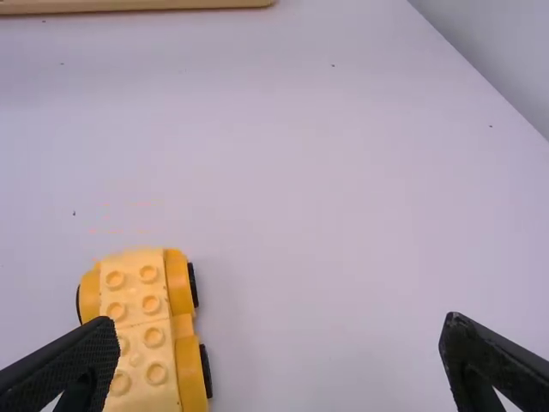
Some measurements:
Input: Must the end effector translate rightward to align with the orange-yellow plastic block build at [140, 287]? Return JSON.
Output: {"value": false}
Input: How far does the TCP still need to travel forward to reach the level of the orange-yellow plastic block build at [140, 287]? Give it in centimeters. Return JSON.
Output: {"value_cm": 6.3}
